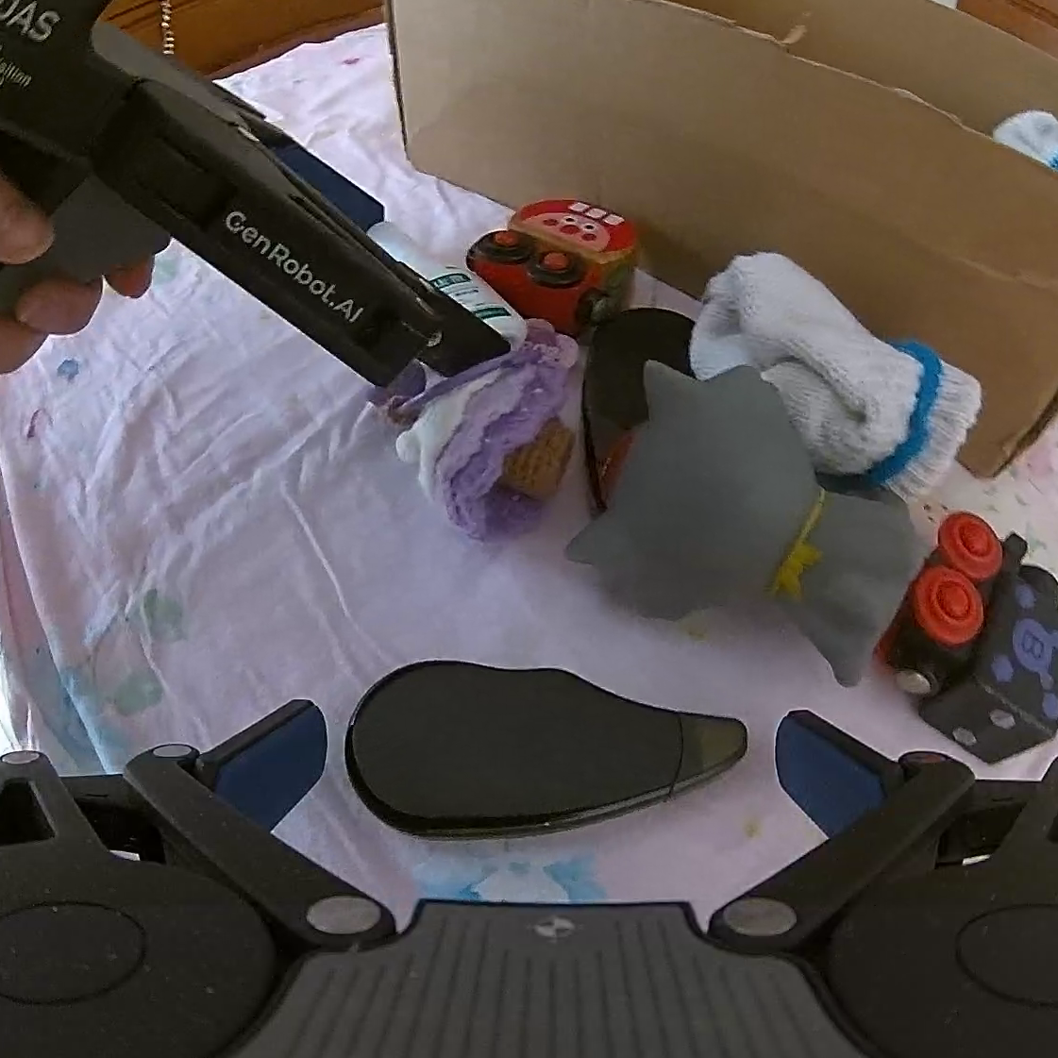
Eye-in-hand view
The Euclidean distance from the flat black case seen at <522, 757> to the black toy block seen at <984, 648> measures 4.2 inches.
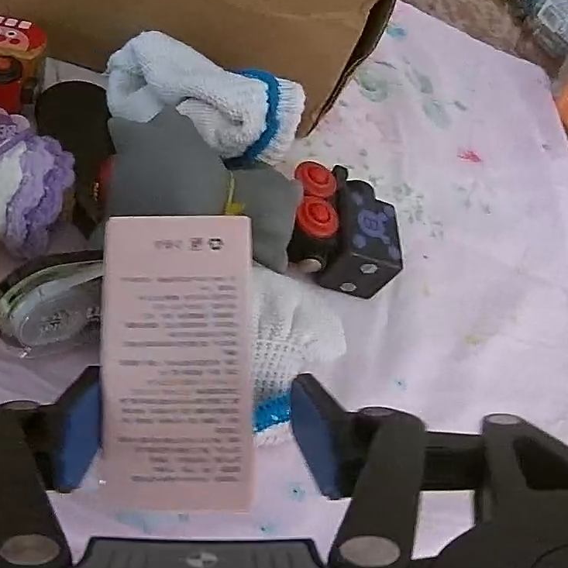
The Euclidean distance from the grey plush seen at <173, 169> to the tall pink printed box seen at <177, 339> measures 3.4 inches.
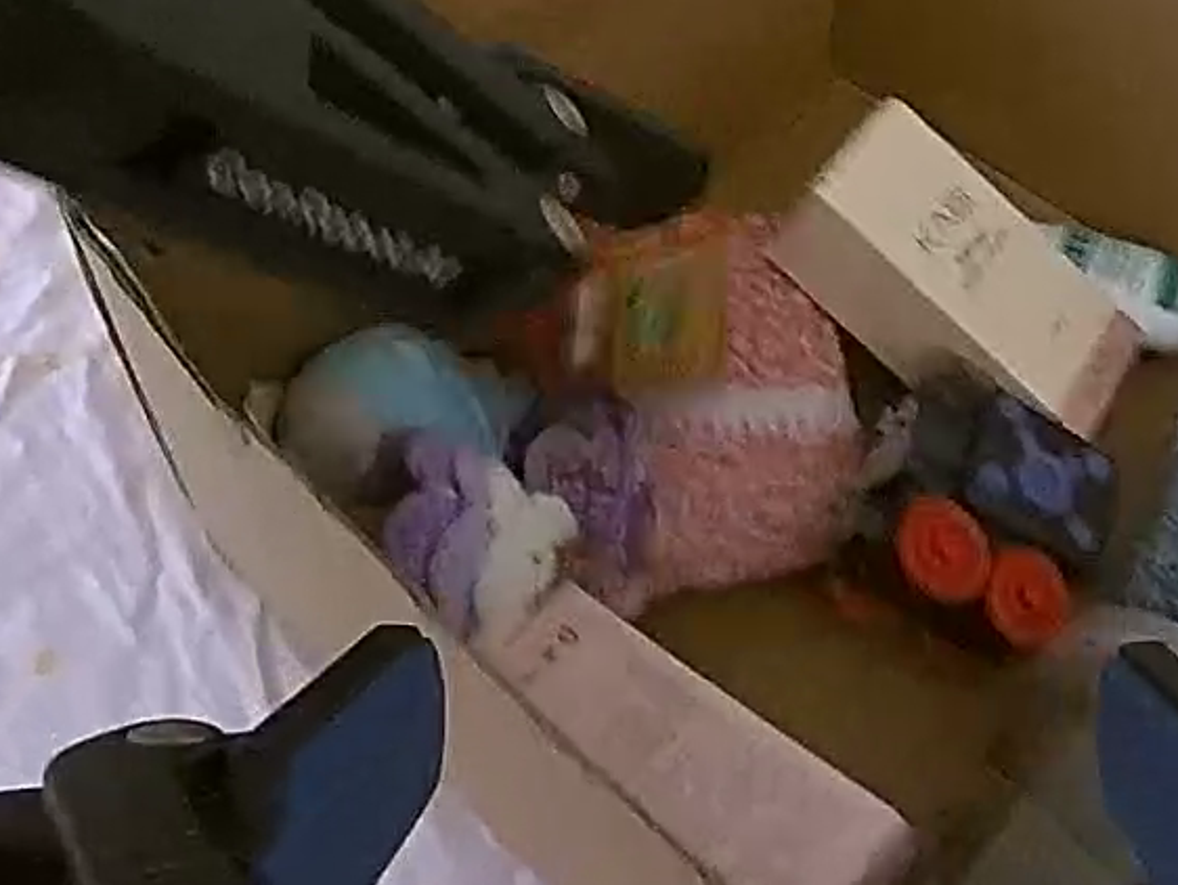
The Euclidean distance from the red toy seen at <663, 307> to the beige carton seen at <967, 286> measures 2.5 inches.
